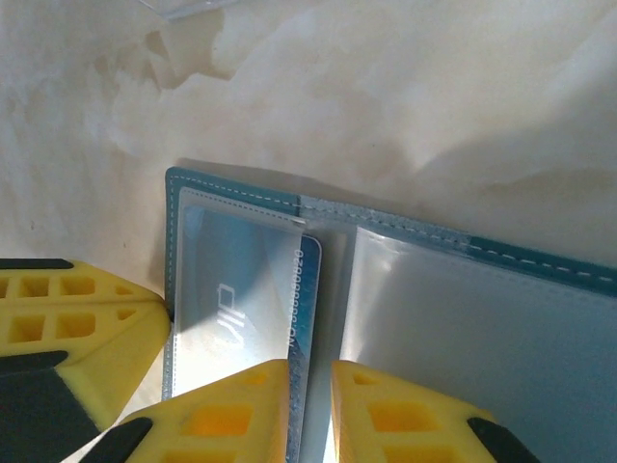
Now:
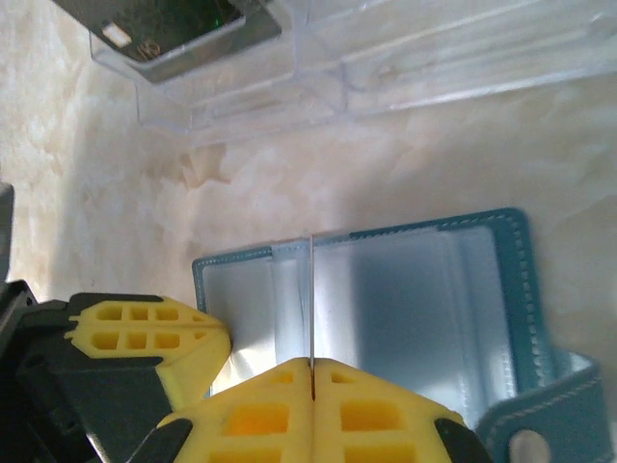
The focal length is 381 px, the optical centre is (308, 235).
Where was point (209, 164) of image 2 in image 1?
[194, 47]
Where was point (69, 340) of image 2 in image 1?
out of view
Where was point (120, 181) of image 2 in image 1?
[57, 81]
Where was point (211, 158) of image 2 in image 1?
[197, 37]
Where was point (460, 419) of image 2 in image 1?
on the gripper
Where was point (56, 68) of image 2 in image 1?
out of view
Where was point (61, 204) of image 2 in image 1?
out of view
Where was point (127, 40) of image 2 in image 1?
out of view
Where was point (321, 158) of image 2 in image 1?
[412, 27]
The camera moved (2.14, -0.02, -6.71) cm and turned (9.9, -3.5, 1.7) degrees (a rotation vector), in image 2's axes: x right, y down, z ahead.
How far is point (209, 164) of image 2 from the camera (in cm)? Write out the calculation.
Same point in image 1: (194, 47)
Lens distortion: small
With the camera's turn undone = (194, 47) rotated by (-9.9, 3.5, -1.7) degrees = (221, 128)
Parallax in y = 128 − 164 = -36 px
Pixels from centre = 128 − 235 = -107 px
Depth = (focal length × move down − pixels from centre × move ahead) / parallax = (381 × (-0.02) − (-107) × (-6.71)) / (-36) = (-7.62 − 717.97) / (-36) = -725.59 / (-36) = 20.2 cm
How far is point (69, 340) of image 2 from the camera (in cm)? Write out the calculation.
Same point in image 1: out of view, so can't triangulate
Depth by eye ≈ 14.7 cm
